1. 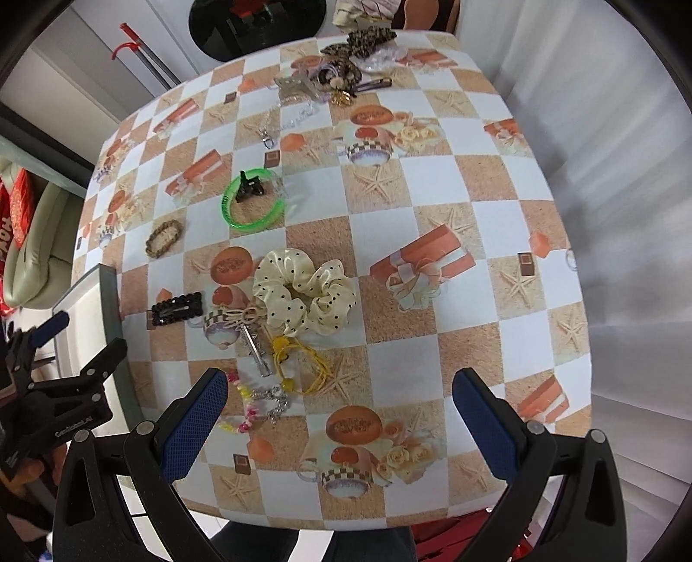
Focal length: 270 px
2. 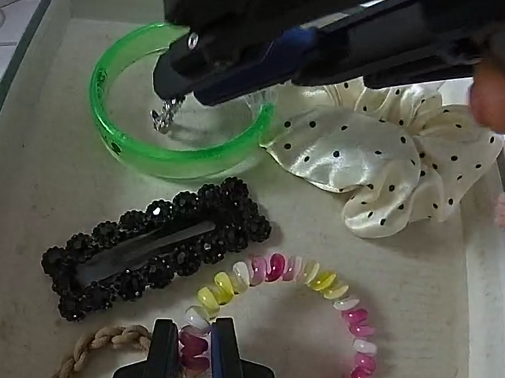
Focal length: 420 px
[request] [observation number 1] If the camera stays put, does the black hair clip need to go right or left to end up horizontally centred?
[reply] Right.
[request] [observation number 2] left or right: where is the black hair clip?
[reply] Left.
